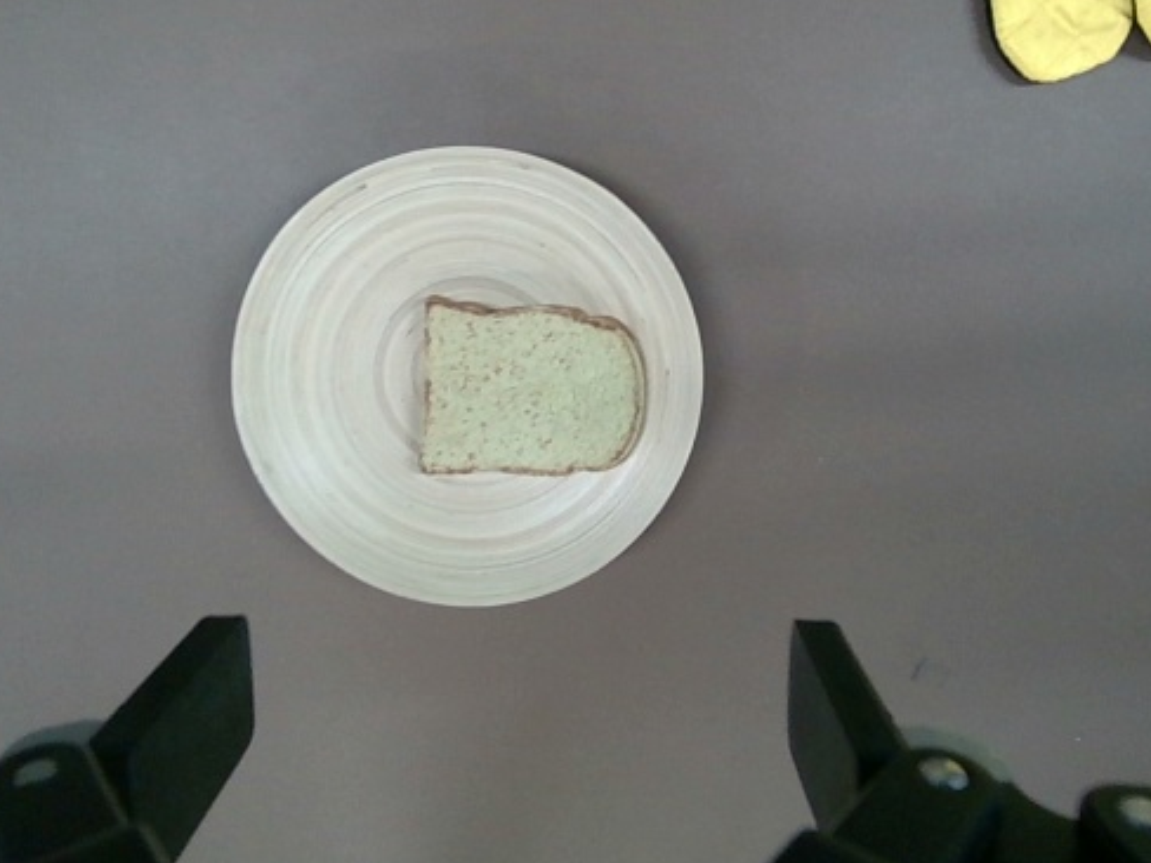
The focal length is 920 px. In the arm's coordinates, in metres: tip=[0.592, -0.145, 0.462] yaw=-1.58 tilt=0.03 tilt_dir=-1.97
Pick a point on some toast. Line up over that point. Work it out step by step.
Toast: pixel (527, 392)
Spot straight below the gripper: (545, 359)
Offset right in the picture ~ -0.012 m
Offset up in the picture ~ -0.022 m
Picture right, in the arm's axes = (cos(yaw), sin(yaw)) = (cos(-1.58), sin(-1.58)) = (-0.009, -1.000)
Picture up, in the arm's axes = (-sin(yaw), cos(yaw)) = (1.000, -0.009)
Move = offset right * picture right + offset up * picture up = -0.012 * (-0.009, -1.000) + (-0.022) * (1.000, -0.009) = (-0.022, 0.012) m
New position = tip + move = (0.592, -0.145) + (-0.022, 0.012) = (0.570, -0.133) m
Distance to move = sqrt((-0.022)**2 + 0.012**2) = 0.025 m
Lined up before moving (within 0.02 m)? 0.025 >= 0.02, so no
